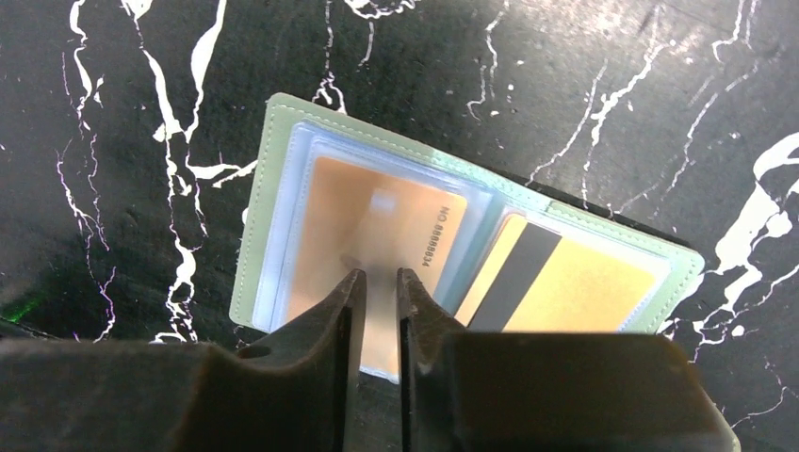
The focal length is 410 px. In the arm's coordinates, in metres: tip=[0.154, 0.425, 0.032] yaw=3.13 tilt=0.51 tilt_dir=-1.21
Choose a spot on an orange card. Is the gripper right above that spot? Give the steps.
Orange card: pixel (377, 217)
Spot straight below the gripper: (383, 269)
Offset right in the image ≈ -0.001 m
Offset up in the image ≈ 0.021 m
Image right, in the arm's axes = (cos(yaw), sin(yaw)) = (cos(3.13), sin(3.13)) = (-1.000, 0.012)
Image up, in the arm's axes = (-sin(yaw), cos(yaw)) = (-0.012, -1.000)
Move = offset right × image right + offset up × image up = -0.001 × (-1.000, 0.012) + 0.021 × (-0.012, -1.000) = (0.001, -0.021) m
Goal = tip + move = (0.154, 0.425) + (0.001, -0.021) = (0.155, 0.404) m
Distance to move = √(0.001² + (-0.021)²) = 0.021 m
Lined up (within 0.02 m)? 0.021 ≥ 0.02, so no
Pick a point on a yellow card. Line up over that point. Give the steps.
Yellow card: pixel (585, 287)
Spot straight below the gripper: (383, 269)
Offset right in the image ≈ 0.075 m
Offset up in the image ≈ -0.002 m
Image right, in the arm's axes = (cos(yaw), sin(yaw)) = (cos(3.13), sin(3.13)) = (-1.000, 0.012)
Image up, in the arm's axes = (-sin(yaw), cos(yaw)) = (-0.012, -1.000)
Move = offset right × image right + offset up × image up = 0.075 × (-1.000, 0.012) + (-0.002) × (-0.012, -1.000) = (-0.075, 0.003) m
Goal = tip + move = (0.154, 0.425) + (-0.075, 0.003) = (0.079, 0.428) m
Distance to move = √((-0.075)² + 0.003²) = 0.075 m
Already lined up (within 0.02 m)? 0.075 ≥ 0.02, so no
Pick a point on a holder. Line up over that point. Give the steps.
Holder: pixel (252, 254)
Spot straight below the gripper: (383, 269)
Offset right in the image ≈ -0.056 m
Offset up in the image ≈ -0.001 m
Image right, in the arm's axes = (cos(yaw), sin(yaw)) = (cos(3.13), sin(3.13)) = (-1.000, 0.012)
Image up, in the arm's axes = (-sin(yaw), cos(yaw)) = (-0.012, -1.000)
Move = offset right × image right + offset up × image up = -0.056 × (-1.000, 0.012) + (-0.001) × (-0.012, -1.000) = (0.056, 0.000) m
Goal = tip + move = (0.154, 0.425) + (0.056, 0.000) = (0.210, 0.425) m
Distance to move = √(0.056² + 0.000²) = 0.056 m
Already lined up (within 0.02 m)? 0.056 ≥ 0.02, so no
